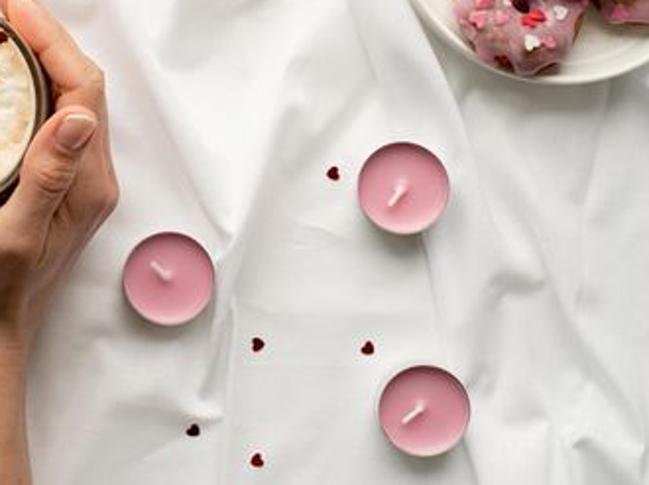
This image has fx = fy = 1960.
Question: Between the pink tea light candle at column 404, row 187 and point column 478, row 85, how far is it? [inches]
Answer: 2.1 inches

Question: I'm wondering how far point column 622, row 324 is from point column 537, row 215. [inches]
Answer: 2.4 inches

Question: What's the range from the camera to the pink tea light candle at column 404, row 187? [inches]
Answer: 32.1 inches

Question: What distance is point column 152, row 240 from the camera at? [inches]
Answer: 32.0 inches

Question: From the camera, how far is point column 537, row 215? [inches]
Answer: 32.4 inches

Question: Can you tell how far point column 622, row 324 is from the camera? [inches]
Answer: 32.7 inches

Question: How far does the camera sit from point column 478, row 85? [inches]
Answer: 32.4 inches

